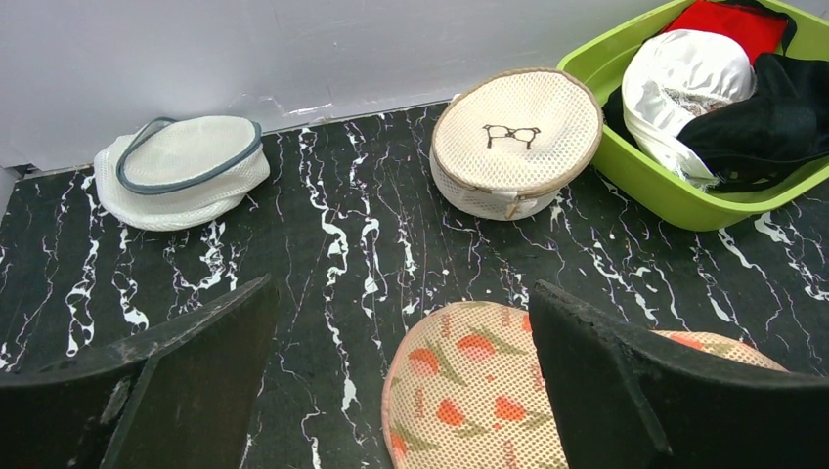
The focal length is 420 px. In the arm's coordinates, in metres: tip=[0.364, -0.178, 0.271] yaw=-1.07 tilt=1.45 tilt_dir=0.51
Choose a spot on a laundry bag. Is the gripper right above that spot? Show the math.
Laundry bag: at (516, 137)
Where the gripper would land: (411, 412)
Gap right in the picture: about 0.103 m
Gap up in the picture: about 0.242 m
Picture right, in the arm's axes = (cos(yaw), sin(yaw)) = (cos(-1.07), sin(-1.07)) = (0.480, -0.877)
Picture up, in the arm's axes = (-sin(yaw), cos(yaw)) = (0.877, 0.480)
Move = gap right * picture right + gap up * picture up = 0.103 * (0.480, -0.877) + 0.242 * (0.877, 0.480) = (0.262, 0.026) m
Target = tip + move = (0.364, -0.178) + (0.262, 0.026) = (0.626, -0.152) m
Distance to move = sqrt(0.262^2 + 0.026^2) = 0.263 m
Lined up (within 0.02 m)? 0.263 >= 0.02, so no
